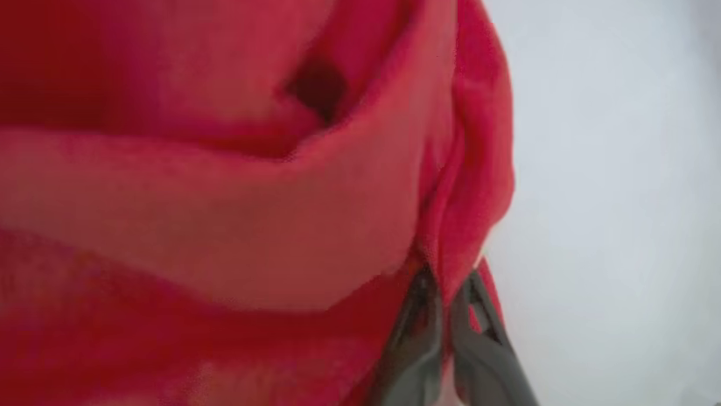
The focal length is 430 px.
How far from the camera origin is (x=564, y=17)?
0.434 feet

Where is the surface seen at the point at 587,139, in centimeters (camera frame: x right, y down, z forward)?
(7.7, -2.2, 13.8)

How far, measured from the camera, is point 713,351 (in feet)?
0.410

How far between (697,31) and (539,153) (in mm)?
61

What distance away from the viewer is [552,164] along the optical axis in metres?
0.139

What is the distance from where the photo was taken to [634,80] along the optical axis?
0.433 ft

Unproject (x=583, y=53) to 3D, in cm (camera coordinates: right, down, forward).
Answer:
(7.2, -4.9, 13.4)

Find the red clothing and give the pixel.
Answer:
(227, 199)

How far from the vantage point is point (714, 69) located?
12.2 cm

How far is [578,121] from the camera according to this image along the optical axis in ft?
0.451

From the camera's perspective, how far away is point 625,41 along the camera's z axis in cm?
13.0

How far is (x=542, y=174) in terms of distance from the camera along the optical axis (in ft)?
0.456

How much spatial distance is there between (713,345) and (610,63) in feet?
0.343
